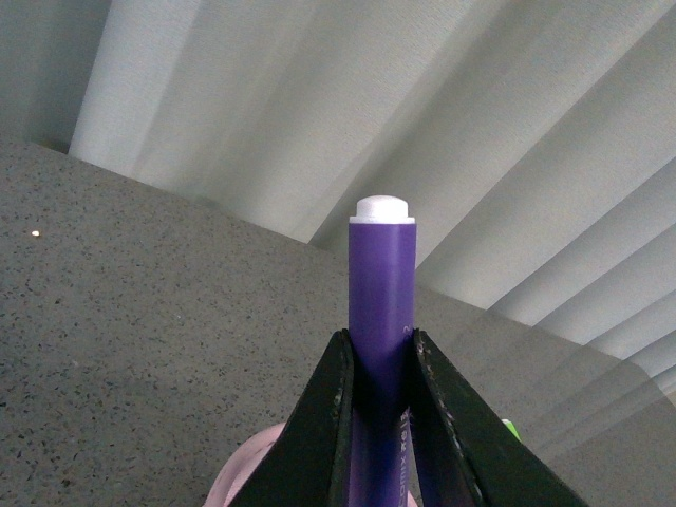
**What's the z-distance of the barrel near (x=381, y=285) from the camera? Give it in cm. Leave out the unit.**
9.0

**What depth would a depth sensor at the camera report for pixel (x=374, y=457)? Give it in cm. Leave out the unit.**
9.2

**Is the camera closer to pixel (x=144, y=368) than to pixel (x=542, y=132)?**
yes

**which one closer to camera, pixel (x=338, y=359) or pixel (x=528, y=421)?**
pixel (x=338, y=359)

